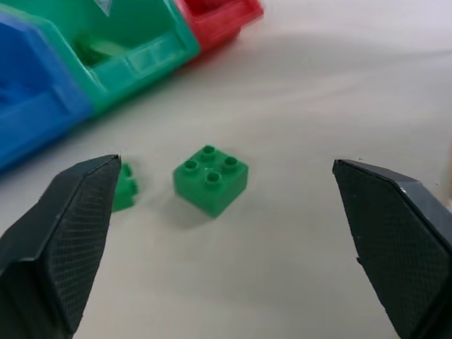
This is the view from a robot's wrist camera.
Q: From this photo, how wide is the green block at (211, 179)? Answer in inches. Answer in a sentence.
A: My estimate is 1.4 inches.
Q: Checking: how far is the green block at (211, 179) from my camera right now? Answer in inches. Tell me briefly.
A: 7.0 inches, roughly.
